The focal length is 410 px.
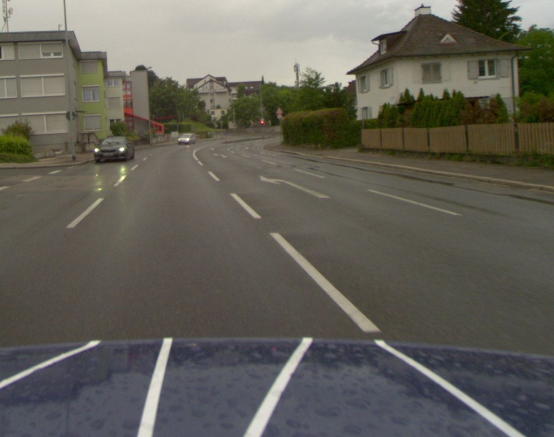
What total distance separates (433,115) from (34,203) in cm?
1637

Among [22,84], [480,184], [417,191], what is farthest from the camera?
[22,84]

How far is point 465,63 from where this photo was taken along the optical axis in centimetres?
3147

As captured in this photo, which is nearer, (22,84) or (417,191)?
(417,191)

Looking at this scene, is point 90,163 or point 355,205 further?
point 90,163

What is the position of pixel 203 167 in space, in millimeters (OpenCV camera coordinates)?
(-3276, -2157, 18048)

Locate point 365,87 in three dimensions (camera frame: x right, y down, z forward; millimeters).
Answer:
(7323, -11537, 37803)

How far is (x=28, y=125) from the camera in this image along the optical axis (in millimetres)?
28823

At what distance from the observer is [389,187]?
12.0m

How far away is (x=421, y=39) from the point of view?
31812 millimetres

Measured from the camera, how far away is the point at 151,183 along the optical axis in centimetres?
1320

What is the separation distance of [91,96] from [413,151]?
137ft

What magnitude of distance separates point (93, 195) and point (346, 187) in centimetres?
689

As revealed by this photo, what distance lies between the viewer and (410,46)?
3129cm

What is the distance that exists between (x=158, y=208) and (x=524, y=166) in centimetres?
1101

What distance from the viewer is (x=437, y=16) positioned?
33.9 metres

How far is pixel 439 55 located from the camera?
3059 centimetres

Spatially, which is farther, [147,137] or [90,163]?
[147,137]

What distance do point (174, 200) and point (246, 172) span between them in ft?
22.7

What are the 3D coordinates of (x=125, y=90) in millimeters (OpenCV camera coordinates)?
(-22097, -18279, 55587)

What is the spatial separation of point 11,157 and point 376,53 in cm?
3090

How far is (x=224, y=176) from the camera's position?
49.1 ft

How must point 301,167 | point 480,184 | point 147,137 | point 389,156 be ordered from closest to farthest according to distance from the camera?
point 480,184 → point 301,167 → point 389,156 → point 147,137
